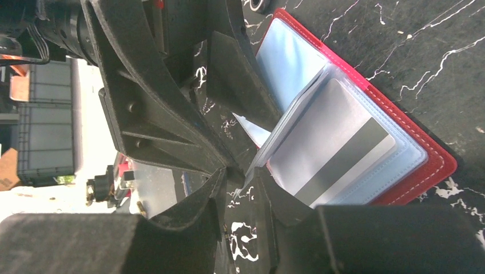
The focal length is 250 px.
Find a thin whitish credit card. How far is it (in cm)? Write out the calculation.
Location: (337, 142)
Edges: (298, 121), (356, 181)
Size in pixels = sqrt((356 - 298)^2 + (181 - 121)^2) = 83 px
True size: about 5.2 cm
Distance from the camera = focal length * true size / size in pixels = 250 * 5.2 / 83 = 15.7 cm
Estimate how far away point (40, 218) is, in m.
0.034
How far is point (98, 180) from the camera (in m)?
0.999
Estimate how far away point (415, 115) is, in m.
0.123
